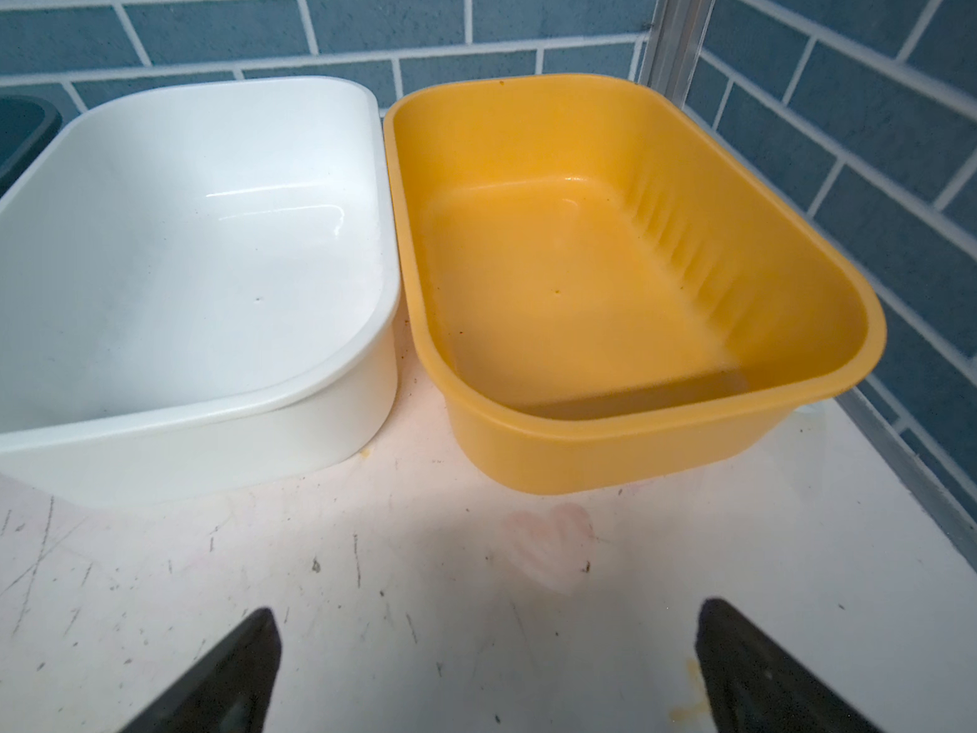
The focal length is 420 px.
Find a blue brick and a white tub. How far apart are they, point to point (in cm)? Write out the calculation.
Blue brick: pixel (370, 19), depth ≈ 33.4 cm
White tub: pixel (145, 343), depth ≈ 22.2 cm
Offset across the image ≈ 26.4 cm
Depth offset = 33.4 − 22.2 = 11.2 cm
Total distance = √(offset across the image² + depth offset²) = √(26.4² + 11.2²) = 28.7 cm
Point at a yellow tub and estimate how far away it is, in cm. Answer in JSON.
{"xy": [633, 307], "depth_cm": 24.4}
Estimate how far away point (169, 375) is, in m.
0.210
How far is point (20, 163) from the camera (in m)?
0.209
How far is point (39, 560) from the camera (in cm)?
16.0
